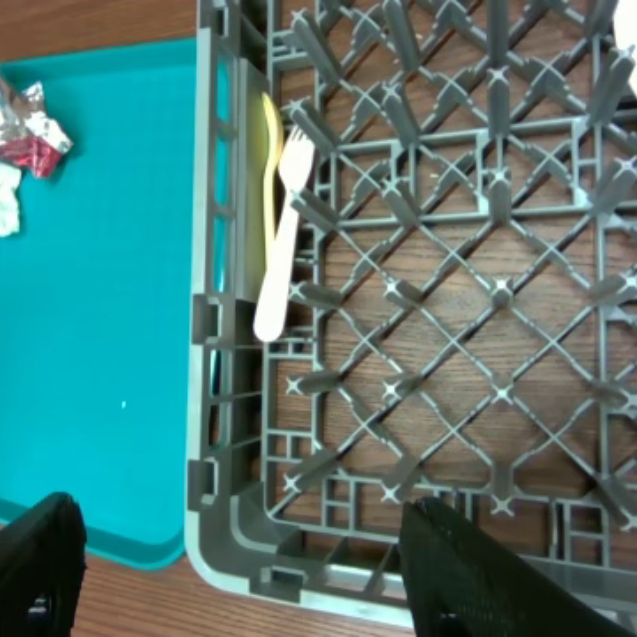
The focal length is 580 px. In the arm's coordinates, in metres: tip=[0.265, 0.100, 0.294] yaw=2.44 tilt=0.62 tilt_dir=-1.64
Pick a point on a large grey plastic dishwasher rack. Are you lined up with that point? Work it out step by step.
Large grey plastic dishwasher rack: pixel (291, 542)
Going straight down, the gripper lands at: (423, 397)
Error right in the image ≈ -0.080 m
Error up in the image ≈ -0.093 m
Image right, in the arm's axes = (cos(yaw), sin(yaw)) = (cos(2.44), sin(2.44)) = (-0.764, 0.645)
Image up, in the arm's axes = (-sin(yaw), cos(yaw)) = (-0.645, -0.764)
Move = error right × image right + error up × image up = -0.080 × (-0.764, 0.645) + (-0.093) × (-0.645, -0.764) = (0.121, 0.019) m
Target = tip + move = (0.265, 0.100) + (0.121, 0.019) = (0.386, 0.119) m
Distance to move = √(0.121² + 0.019²) = 0.122 m
Lined up (within 0.02 m)? 0.122 ≥ 0.02, so no
